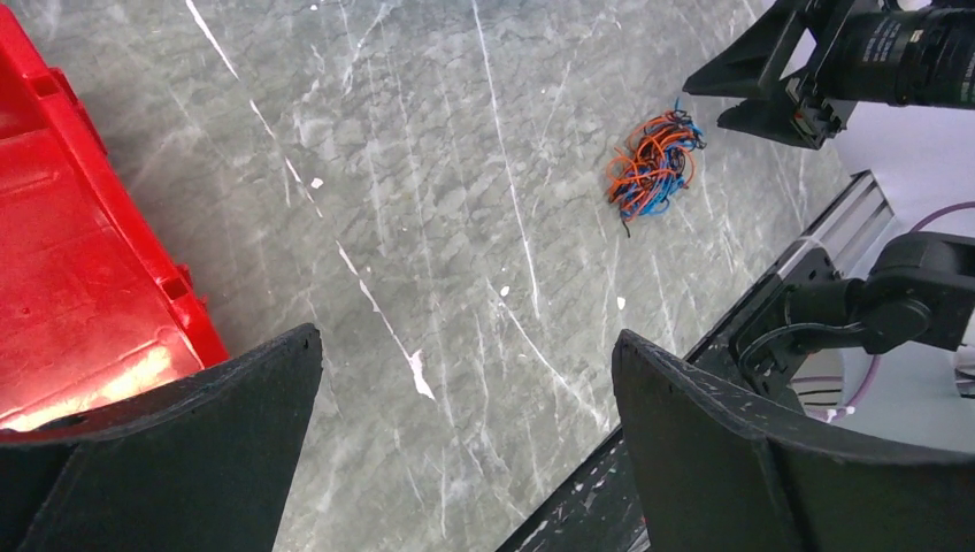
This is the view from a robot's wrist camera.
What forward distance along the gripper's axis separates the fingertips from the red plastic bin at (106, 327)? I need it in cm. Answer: 5.1 centimetres in the pointing direction.
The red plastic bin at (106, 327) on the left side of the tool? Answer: Yep.
